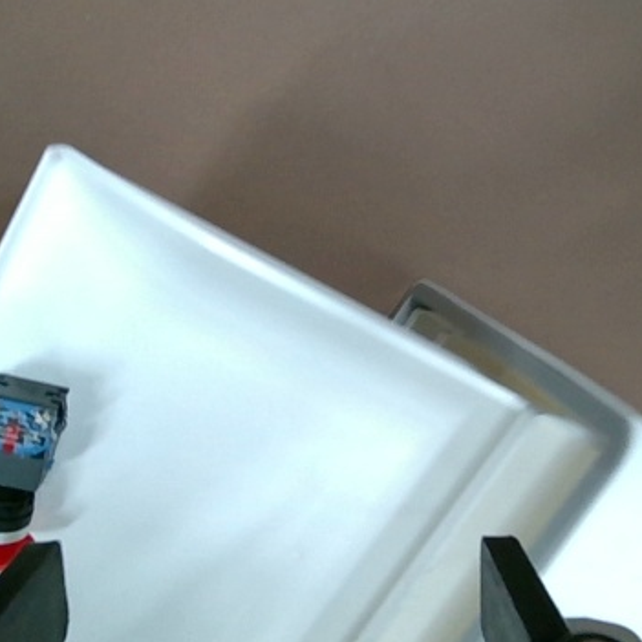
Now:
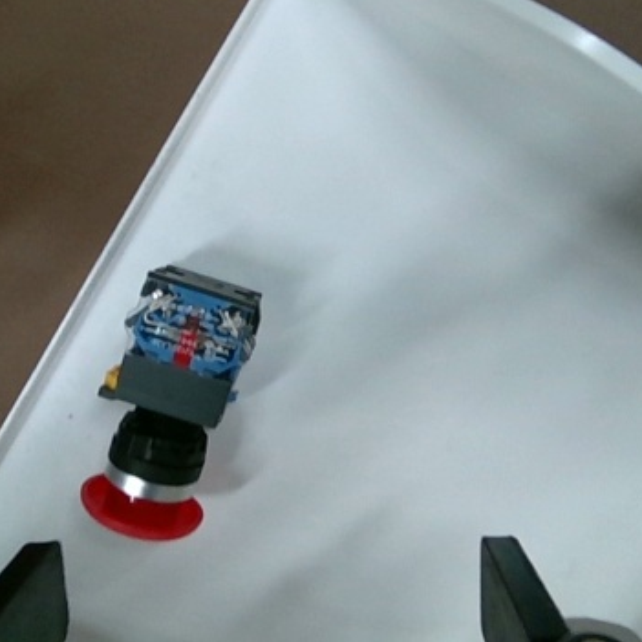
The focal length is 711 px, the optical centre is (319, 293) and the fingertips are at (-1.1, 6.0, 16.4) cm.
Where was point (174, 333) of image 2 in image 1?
[0, 430]
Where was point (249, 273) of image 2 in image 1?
[61, 376]
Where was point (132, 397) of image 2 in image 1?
out of view
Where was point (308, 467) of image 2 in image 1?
[118, 505]
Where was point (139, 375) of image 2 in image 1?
out of view
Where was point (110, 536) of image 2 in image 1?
out of view
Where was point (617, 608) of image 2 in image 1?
[331, 575]
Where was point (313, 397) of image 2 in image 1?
[119, 455]
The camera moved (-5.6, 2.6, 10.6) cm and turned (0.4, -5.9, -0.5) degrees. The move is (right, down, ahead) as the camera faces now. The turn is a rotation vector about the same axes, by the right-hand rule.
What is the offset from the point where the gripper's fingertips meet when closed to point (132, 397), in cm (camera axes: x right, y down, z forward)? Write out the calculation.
Same point in image 1: out of view, so can't triangulate
Depth by eye ≈ 20.7 cm
Right of the camera = (x - centre x) * depth / focal length = (132 - 319) * 20.7 / 711 = -5.4 cm
Down from the camera = (y - centre y) * depth / focal length = (397 - 293) * 20.7 / 711 = 3.0 cm
From the fingertips = (right, down, depth) - fingertips = (-5.4, 3.0, 20.7) - (-1.1, 6.0, 16.4) = (-4.3, -3.0, 4.3) cm
Is that point where the fingertips would close? no
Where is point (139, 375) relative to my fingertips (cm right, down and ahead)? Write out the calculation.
Same point in image 1: out of view, so can't triangulate
Depth by eye ≈ 20.6 cm
Right of the camera = (x - centre x) * depth / focal length = (139 - 319) * 20.6 / 711 = -5.2 cm
Down from the camera = (y - centre y) * depth / focal length = (375 - 293) * 20.6 / 711 = 2.4 cm
From the fingertips = (right, down, depth) - fingertips = (-5.2, 2.4, 20.6) - (-1.1, 6.0, 16.4) = (-4.1, -3.6, 4.2) cm
Is that point where the fingertips would close? no
